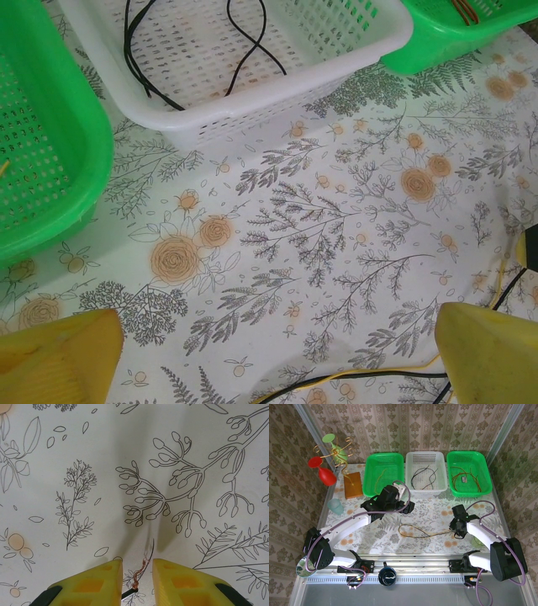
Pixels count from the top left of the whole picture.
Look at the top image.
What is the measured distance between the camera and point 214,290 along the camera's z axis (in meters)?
0.28

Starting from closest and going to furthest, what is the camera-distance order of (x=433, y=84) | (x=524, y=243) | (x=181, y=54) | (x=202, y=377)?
(x=202, y=377) < (x=524, y=243) < (x=181, y=54) < (x=433, y=84)

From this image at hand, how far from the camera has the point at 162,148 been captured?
12.44 inches

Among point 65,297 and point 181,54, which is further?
point 181,54

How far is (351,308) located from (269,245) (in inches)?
3.61

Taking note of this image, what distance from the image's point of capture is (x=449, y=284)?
1.031 feet

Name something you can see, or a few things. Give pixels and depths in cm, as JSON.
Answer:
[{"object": "white basket", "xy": [252, 109], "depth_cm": 22.8}]

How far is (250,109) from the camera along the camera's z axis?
0.741 feet

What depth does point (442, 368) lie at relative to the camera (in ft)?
0.93

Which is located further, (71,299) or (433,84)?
(433,84)

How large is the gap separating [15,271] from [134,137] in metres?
0.15

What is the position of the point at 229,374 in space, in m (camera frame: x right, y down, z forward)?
(-0.033, 0.134, 0.253)

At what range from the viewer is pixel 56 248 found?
265 millimetres

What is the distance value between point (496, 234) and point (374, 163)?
0.493ft

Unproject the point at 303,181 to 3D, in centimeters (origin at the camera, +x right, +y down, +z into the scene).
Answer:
(3.1, -2.1, 32.9)

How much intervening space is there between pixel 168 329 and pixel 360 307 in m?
0.17

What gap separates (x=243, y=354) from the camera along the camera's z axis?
0.852ft

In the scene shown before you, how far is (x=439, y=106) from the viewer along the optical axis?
403 millimetres
